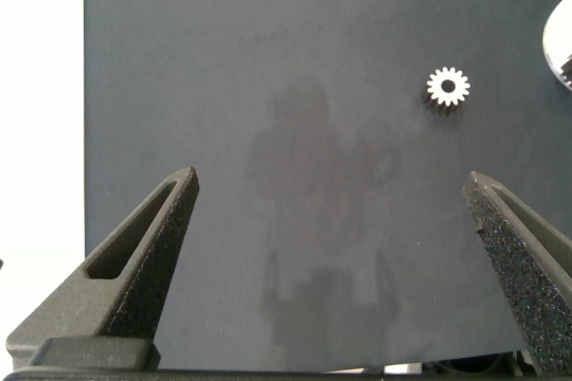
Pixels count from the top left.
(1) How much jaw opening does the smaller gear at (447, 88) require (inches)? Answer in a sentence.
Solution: The smaller gear at (447, 88) is approximately 1.8 in in width.
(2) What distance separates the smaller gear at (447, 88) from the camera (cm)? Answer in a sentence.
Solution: The depth of the smaller gear at (447, 88) is 36.3 cm.
